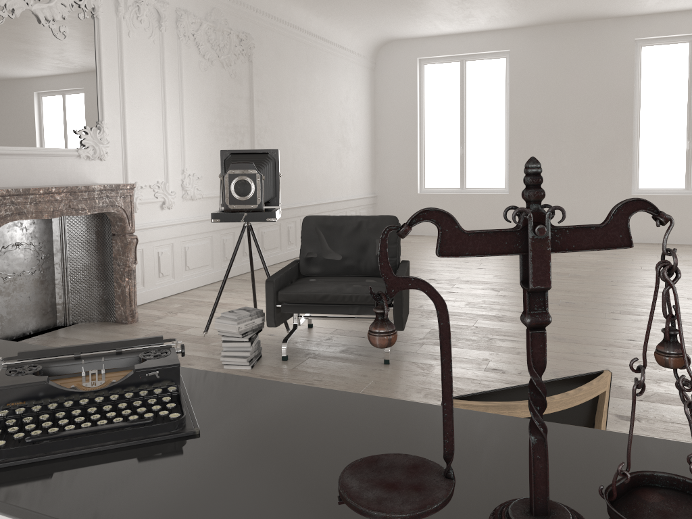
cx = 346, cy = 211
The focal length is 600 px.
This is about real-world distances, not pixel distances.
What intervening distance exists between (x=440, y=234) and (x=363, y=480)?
33 cm

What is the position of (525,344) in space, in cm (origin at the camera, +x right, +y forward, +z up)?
(136, 453, -101)

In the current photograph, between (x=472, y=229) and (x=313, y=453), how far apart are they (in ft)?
35.0

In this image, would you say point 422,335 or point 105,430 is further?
point 422,335

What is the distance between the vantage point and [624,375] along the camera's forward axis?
384cm

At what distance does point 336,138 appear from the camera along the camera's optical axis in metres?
10.3

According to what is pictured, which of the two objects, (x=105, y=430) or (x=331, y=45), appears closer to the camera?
(x=105, y=430)

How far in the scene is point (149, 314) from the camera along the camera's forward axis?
5631 mm

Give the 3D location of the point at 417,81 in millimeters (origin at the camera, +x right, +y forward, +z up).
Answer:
(1401, 11629, 2536)

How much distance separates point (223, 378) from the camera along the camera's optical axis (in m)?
1.35

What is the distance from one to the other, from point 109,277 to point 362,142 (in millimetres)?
6838

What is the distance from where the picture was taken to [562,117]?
34.8 ft

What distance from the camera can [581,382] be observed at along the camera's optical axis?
1686 mm

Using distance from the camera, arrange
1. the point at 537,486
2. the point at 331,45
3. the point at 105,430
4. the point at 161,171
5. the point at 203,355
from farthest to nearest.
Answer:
the point at 331,45 → the point at 161,171 → the point at 203,355 → the point at 105,430 → the point at 537,486

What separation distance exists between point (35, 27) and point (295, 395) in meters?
4.77

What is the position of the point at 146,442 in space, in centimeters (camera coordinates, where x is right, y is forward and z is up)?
(-35, 104, -40)

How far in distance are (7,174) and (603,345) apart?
4.76m

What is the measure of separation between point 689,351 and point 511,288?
2.38 metres

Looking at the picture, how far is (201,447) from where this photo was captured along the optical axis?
40.3 inches

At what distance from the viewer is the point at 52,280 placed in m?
5.20

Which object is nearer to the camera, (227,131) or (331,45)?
(227,131)

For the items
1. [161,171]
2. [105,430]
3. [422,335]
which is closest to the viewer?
[105,430]

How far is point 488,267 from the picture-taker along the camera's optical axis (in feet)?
26.0
